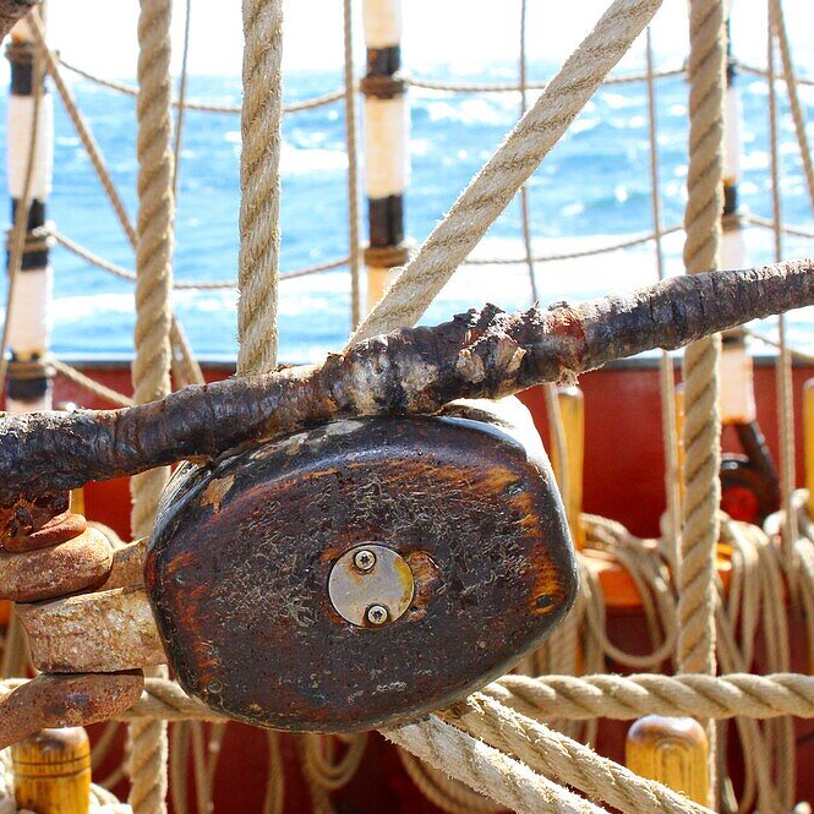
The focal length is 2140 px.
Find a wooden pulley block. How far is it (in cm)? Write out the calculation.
Position in the image: (359, 571)
Edges: (157, 623), (561, 518)
Size in the image = √((561 − 157)² + (623 − 518)²) = 417 px
Physical size ≈ 23.0 cm
Depth = focal length × physical size / size in the image = 2140 × 23.0 / 417 = 118.0 cm
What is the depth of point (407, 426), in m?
1.162
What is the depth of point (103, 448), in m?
1.182
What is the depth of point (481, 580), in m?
1.178
